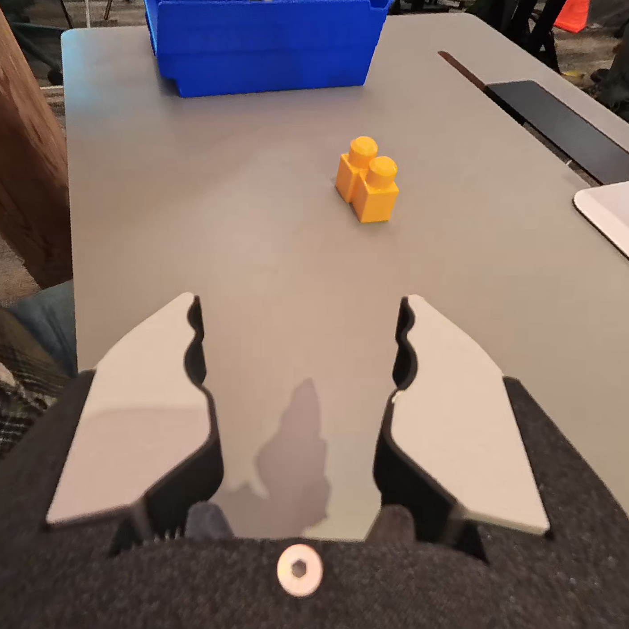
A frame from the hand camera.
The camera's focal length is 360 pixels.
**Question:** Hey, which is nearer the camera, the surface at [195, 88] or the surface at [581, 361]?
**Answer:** surface at [581, 361]

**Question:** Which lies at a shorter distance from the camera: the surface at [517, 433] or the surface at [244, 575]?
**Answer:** surface at [244, 575]

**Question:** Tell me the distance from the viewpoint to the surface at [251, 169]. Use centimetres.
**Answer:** 40.6

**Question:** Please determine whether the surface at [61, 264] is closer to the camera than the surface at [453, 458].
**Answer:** no

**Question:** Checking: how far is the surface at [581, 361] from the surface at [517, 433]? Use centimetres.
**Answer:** 29.7

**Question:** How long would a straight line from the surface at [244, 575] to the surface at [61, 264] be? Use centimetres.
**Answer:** 105.0

